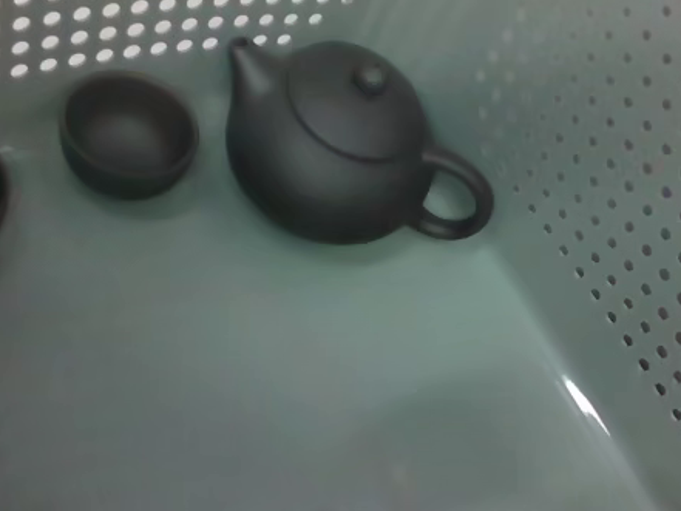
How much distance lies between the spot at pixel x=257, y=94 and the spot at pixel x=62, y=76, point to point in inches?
2.7

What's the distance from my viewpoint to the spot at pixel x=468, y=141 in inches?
15.0

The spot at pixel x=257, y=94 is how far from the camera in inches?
13.3

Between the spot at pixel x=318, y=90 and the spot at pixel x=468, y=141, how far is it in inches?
3.0

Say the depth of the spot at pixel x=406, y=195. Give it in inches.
13.6

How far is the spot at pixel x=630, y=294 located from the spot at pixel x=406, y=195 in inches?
3.4

